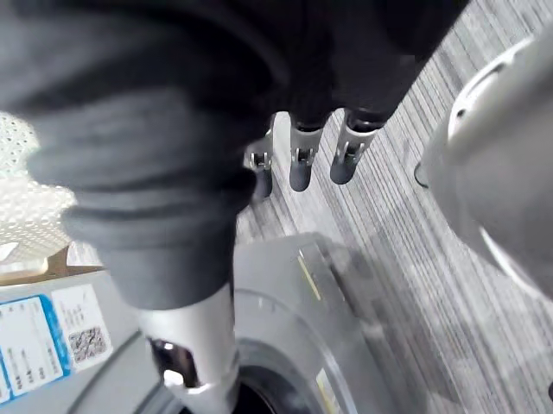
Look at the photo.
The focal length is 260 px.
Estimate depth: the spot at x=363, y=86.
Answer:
I'd estimate 8.3cm.
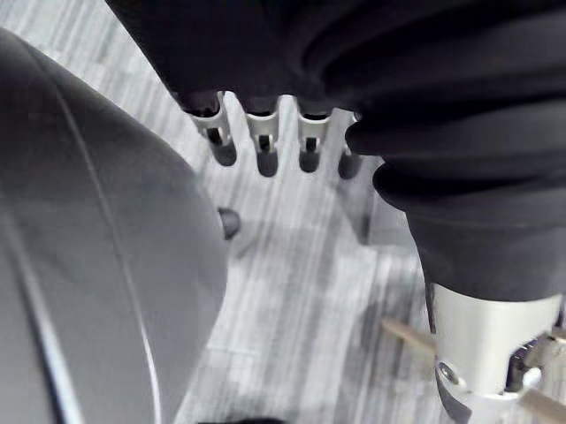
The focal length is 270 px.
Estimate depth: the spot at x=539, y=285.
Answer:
I'd estimate 9.1cm.
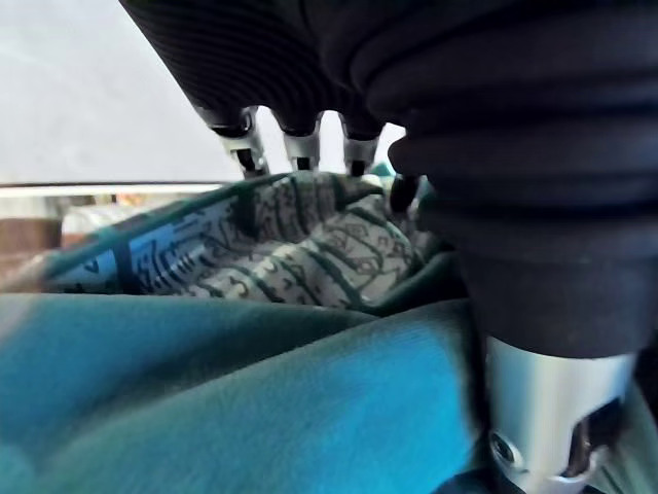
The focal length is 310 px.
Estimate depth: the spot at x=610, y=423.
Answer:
I'd estimate 6.7cm.
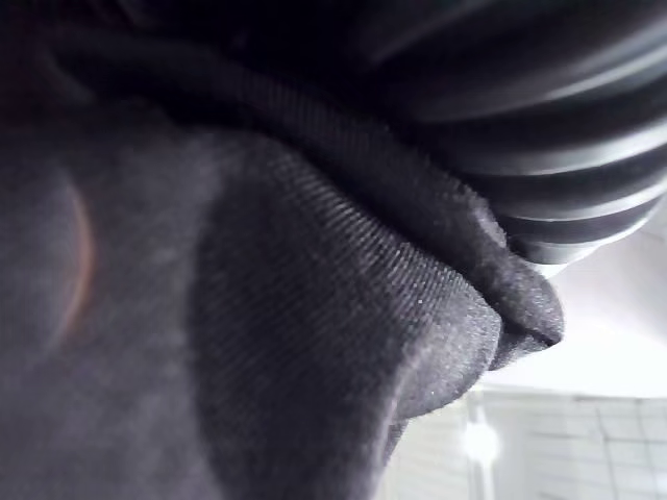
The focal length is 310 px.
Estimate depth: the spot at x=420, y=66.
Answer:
I'd estimate 5.0cm.
